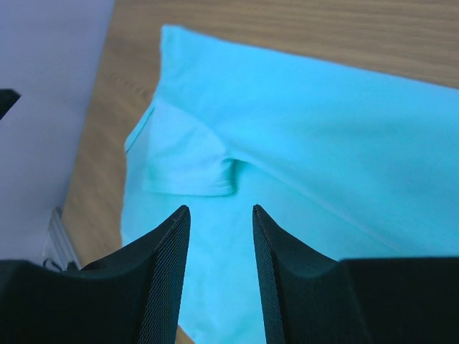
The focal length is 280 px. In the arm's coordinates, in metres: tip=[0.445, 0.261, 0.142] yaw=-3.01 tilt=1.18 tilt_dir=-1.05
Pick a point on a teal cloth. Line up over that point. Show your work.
Teal cloth: at (345, 150)
Where the gripper would land: (321, 212)
Offset right in the picture: about 0.026 m
Offset up in the picture: about 0.048 m
Picture right, in the arm's axes = (cos(yaw), sin(yaw)) = (cos(-3.01), sin(-3.01)) = (-0.991, -0.131)
Picture up, in the arm's axes = (-sin(yaw), cos(yaw)) = (0.131, -0.991)
Move = offset right * picture right + offset up * picture up = 0.026 * (-0.991, -0.131) + 0.048 * (0.131, -0.991) = (-0.019, -0.051) m
Target = tip + move = (0.445, 0.261) + (-0.019, -0.051) = (0.426, 0.210) m
Length of the move = sqrt((-0.019)^2 + (-0.051)^2) = 0.054 m
Already lined up (within 0.02 m)? 0.054 >= 0.02, so no
